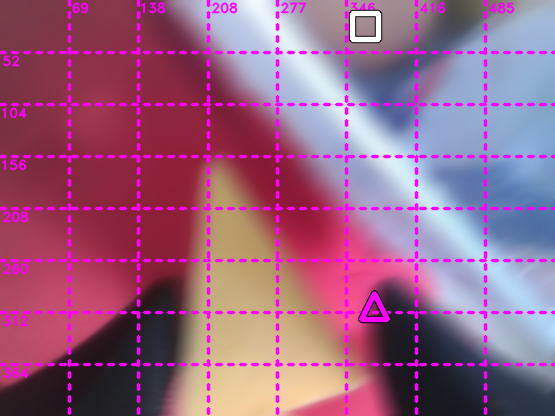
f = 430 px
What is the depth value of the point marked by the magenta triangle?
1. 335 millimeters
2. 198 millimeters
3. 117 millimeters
3.
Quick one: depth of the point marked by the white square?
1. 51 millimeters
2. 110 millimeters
2.
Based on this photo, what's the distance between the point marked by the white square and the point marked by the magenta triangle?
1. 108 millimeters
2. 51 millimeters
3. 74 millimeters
3.
